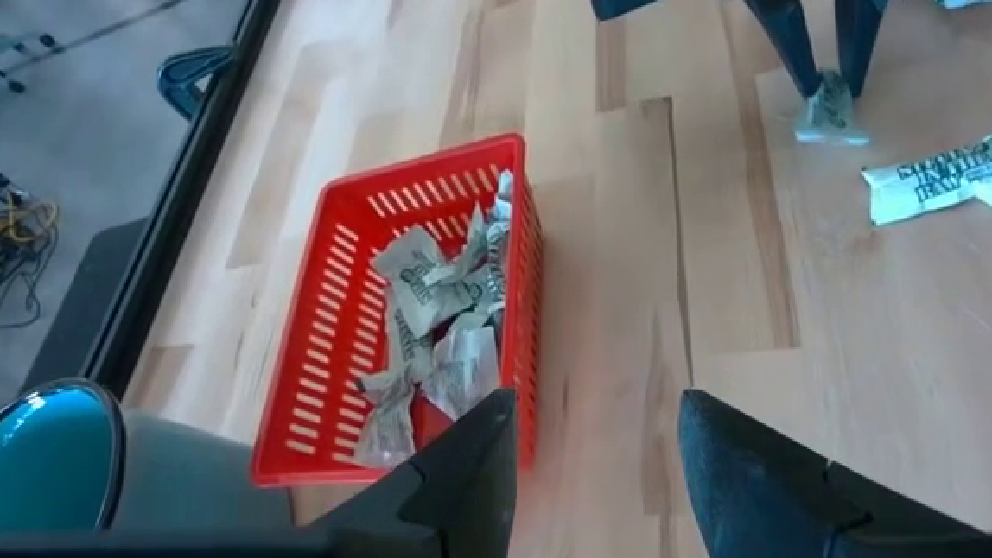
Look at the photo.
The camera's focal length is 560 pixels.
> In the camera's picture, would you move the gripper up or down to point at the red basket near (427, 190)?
Up
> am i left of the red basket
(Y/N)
N
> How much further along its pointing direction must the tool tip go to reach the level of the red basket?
18.8 centimeters
